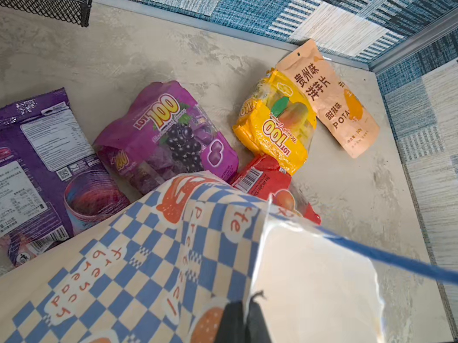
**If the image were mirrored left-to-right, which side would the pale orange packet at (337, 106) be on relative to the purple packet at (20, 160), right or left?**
left

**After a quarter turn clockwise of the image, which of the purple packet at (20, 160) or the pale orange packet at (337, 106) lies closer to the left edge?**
the purple packet

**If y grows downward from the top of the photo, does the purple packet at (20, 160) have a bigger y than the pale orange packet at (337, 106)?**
yes

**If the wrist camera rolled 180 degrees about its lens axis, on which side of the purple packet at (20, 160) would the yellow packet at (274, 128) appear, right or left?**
left

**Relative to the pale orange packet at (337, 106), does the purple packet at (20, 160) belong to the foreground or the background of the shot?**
the foreground

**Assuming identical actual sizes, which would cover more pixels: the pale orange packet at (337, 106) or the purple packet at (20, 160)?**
the purple packet

